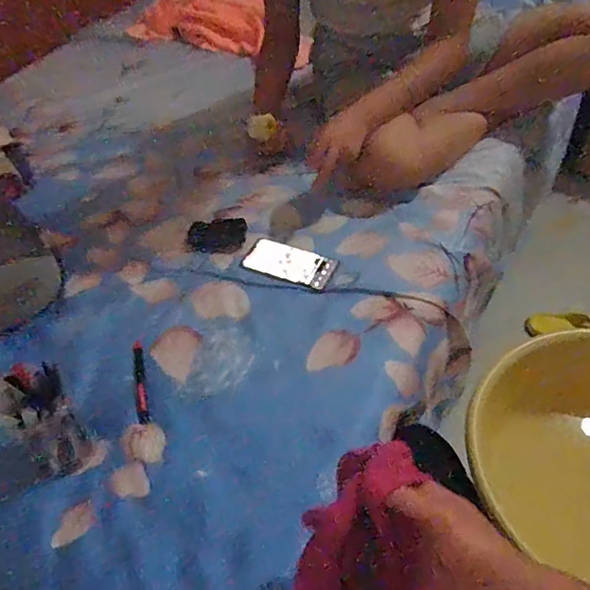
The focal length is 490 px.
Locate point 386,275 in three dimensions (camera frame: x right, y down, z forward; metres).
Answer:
(0.148, -0.032, 0.797)

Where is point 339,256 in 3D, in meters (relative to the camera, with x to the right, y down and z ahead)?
(0.076, -0.066, 0.845)

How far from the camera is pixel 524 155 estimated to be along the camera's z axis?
40.81 inches

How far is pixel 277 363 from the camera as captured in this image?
709mm

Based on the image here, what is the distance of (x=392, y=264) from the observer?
0.81 m

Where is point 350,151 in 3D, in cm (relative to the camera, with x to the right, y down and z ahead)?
(10.5, -27.2, 93.5)

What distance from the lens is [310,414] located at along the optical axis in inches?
26.09

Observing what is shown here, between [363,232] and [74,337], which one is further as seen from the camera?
[363,232]

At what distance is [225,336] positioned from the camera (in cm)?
74.8

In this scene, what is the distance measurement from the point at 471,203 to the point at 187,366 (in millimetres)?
580

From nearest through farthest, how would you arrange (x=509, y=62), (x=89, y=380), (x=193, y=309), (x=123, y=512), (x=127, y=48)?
(x=123, y=512), (x=89, y=380), (x=193, y=309), (x=509, y=62), (x=127, y=48)

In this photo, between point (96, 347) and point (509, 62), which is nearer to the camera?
point (96, 347)

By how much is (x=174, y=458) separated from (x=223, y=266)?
351mm

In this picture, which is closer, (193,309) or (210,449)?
(210,449)

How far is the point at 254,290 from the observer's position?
810mm

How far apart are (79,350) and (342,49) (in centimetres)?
81.2

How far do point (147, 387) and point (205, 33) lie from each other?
1257mm

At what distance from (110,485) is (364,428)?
1.052 feet

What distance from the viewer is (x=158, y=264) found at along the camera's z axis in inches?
34.71

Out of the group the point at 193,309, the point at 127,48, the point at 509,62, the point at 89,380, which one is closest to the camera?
the point at 89,380

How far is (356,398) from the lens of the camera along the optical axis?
2.194 feet

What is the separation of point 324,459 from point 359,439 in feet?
0.17

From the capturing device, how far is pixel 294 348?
72.3 cm
